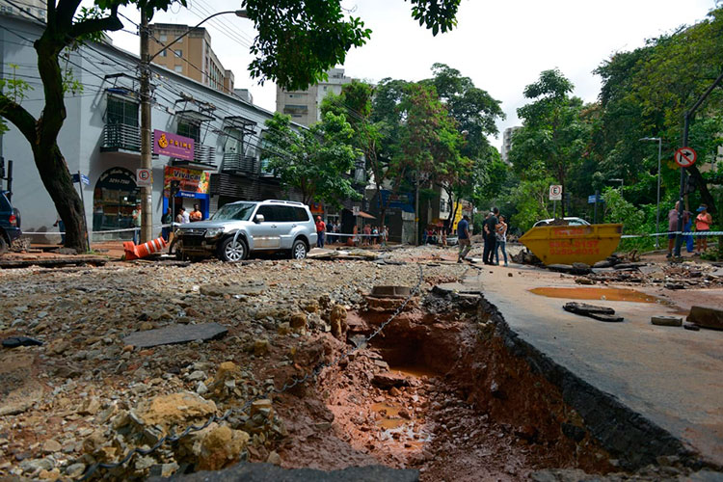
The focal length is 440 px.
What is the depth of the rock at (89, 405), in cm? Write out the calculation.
Edge pixels: (79, 407), (99, 407)
True size ≈ 11.3 cm
Apparent size = 99 − 79 = 20 px
Distance from the camera = focal length × true size ÷ apparent size = 440 × 11.3 ÷ 20 = 248.6 cm
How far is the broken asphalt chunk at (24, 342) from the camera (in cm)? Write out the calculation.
Edge pixels: (0, 345), (42, 342)
True size ≈ 32.6 cm
Apparent size = √((42 − 0)² + (345 − 342)²) = 42 px
Distance from the camera = focal length × true size ÷ apparent size = 440 × 32.6 ÷ 42 = 341.5 cm
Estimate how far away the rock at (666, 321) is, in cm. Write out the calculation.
Edge pixels: (650, 320), (682, 322)
True size ≈ 32.0 cm
Apparent size = √((682 − 650)² + (322 − 320)²) = 32 px
Distance from the camera = focal length × true size ÷ apparent size = 440 × 32.0 ÷ 32 = 440.0 cm
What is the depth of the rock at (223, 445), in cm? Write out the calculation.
Edge pixels: (197, 446), (246, 446)
True size ≈ 23.2 cm
Apparent size = 246 − 197 = 49 px
Distance from the camera = focal length × true size ÷ apparent size = 440 × 23.2 ÷ 49 = 208.3 cm
